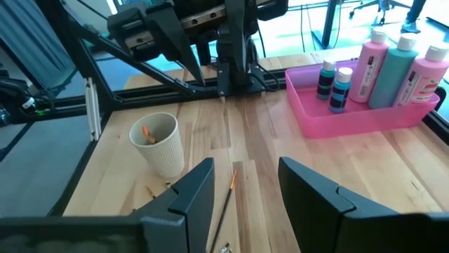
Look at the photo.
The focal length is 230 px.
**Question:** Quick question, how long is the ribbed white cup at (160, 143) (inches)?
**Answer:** 4.8 inches

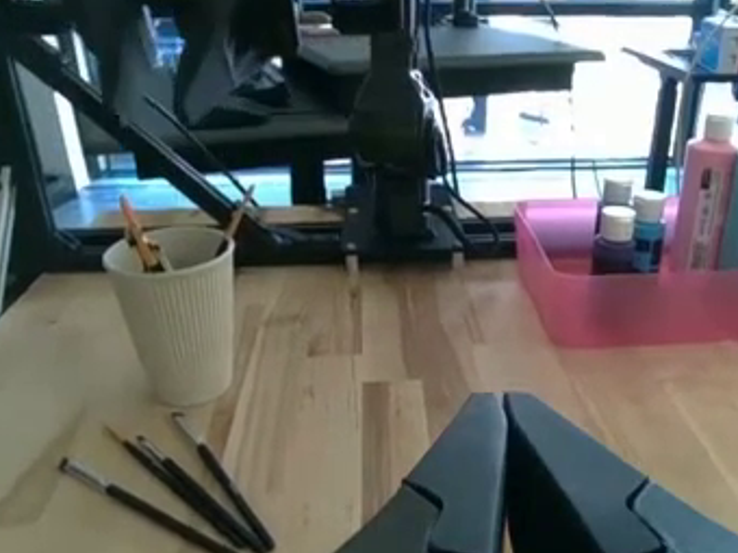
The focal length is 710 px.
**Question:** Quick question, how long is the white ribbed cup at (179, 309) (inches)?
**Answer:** 5.0 inches

